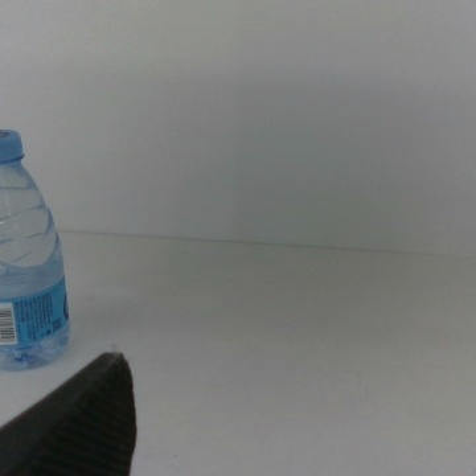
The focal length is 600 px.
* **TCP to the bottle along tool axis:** 26.4 centimetres.
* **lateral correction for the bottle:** 18.7 centimetres to the left.
